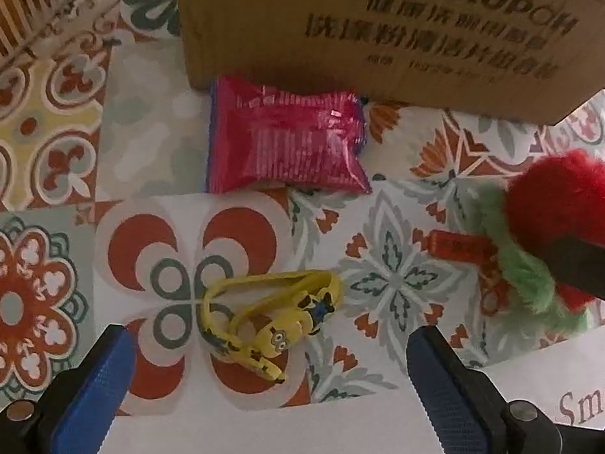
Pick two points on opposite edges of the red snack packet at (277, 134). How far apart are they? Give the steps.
Physical span ≈ 7.4 cm
Edges: (209, 134), (365, 134)
Span in pixels = 365 − 209 = 156 px
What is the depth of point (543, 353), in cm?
17.2
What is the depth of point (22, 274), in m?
0.167
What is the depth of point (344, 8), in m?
0.137
